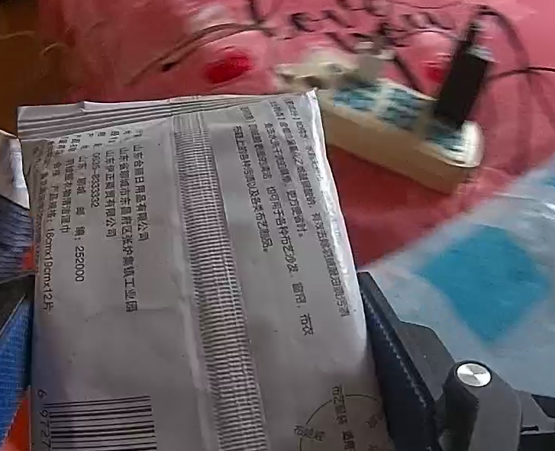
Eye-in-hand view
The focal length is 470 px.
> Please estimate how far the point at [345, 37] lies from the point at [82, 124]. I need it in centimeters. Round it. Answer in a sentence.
The direct distance between the point at [345, 37] and the point at [82, 124] works out to 44 cm.
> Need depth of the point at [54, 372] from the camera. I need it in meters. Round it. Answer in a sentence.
The point at [54, 372] has a depth from the camera of 0.09 m.
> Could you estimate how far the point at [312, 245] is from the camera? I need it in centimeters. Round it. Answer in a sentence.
In this image, the depth of the point at [312, 245] is roughly 11 cm.
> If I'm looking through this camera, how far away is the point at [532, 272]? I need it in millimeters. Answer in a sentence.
Along the camera's viewing axis, the point at [532, 272] is 207 mm out.
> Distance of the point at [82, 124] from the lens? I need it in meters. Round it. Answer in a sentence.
The distance between the lens and the point at [82, 124] is 0.13 m.
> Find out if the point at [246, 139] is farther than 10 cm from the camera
yes
